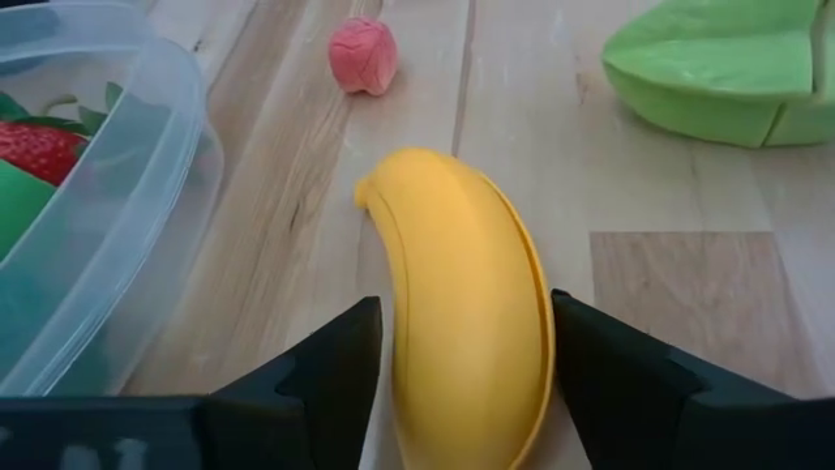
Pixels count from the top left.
**Does a rightward nudge carry the small strawberry near (39,148) away from the centre or toward the centre of the image?**
toward the centre

**If the small strawberry near (39,148) got shoved away from the banana near (474,320), would it move to the right from the camera's view?**
no

**If a radar at the camera scanned the scene, which of the banana near (474,320) or the small strawberry near (39,148) would give the longer echo delay?**
the small strawberry

**Scanning the photo from top to bottom, which of the small strawberry near (39,148) or the banana near (474,320) would you reach last?**
the banana

